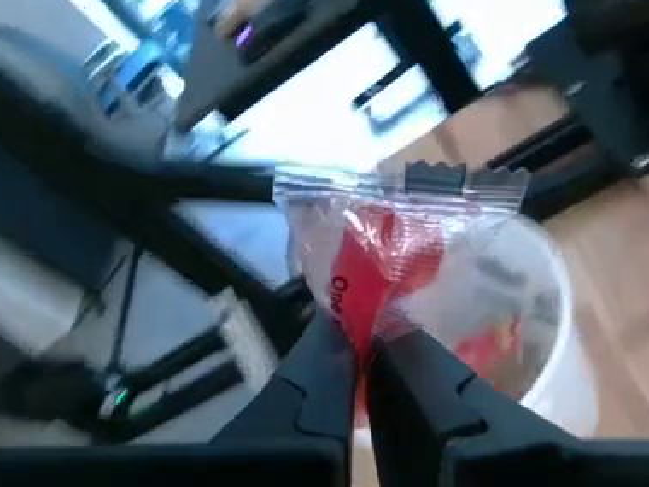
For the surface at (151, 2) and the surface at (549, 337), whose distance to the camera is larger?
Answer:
The surface at (151, 2).
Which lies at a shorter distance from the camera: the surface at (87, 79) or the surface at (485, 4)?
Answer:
The surface at (485, 4).
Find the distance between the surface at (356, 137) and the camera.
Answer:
2.14 metres.
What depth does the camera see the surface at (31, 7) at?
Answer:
2.66 metres.
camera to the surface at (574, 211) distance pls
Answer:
0.42 metres.
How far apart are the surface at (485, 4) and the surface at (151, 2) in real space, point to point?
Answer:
1.99 metres.
